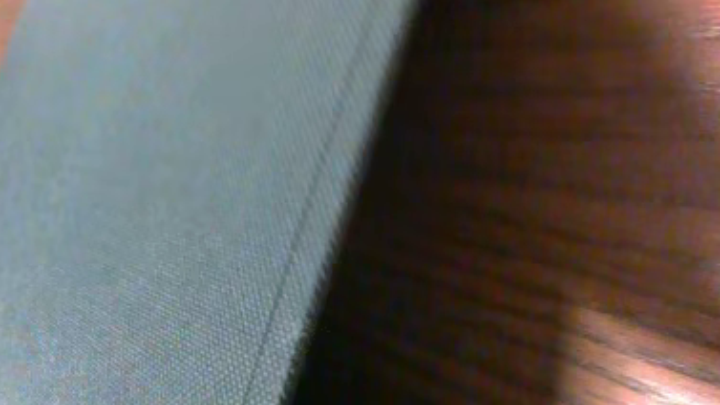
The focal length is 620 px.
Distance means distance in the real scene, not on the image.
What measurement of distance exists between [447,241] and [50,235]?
0.321ft

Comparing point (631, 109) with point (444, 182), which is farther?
point (444, 182)

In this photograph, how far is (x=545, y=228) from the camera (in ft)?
0.374

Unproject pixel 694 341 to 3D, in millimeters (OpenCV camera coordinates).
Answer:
(51, 21, 97)

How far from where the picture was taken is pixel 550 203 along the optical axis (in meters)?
0.113

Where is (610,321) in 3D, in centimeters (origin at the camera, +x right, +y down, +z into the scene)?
(4.2, 2.0, 10.6)

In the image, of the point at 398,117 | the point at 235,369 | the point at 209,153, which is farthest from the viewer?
the point at 398,117

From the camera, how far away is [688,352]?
0.319 feet

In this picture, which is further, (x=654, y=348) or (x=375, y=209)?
(x=375, y=209)

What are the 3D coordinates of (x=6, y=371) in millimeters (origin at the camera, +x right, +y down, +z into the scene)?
(-86, 41, 143)

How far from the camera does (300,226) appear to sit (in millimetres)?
97

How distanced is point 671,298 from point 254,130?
0.074m

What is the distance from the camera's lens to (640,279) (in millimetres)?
102

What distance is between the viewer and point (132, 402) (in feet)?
0.353

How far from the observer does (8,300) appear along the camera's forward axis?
155 millimetres

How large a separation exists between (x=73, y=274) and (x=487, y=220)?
0.092 m

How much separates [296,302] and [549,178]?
0.051 m

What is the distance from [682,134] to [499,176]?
33 mm

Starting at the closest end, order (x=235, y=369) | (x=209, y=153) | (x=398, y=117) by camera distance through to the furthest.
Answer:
(x=235, y=369)
(x=209, y=153)
(x=398, y=117)

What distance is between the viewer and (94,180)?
145 millimetres

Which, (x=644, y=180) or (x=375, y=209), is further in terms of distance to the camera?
(x=375, y=209)

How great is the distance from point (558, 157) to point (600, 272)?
21 millimetres

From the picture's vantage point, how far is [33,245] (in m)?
0.155
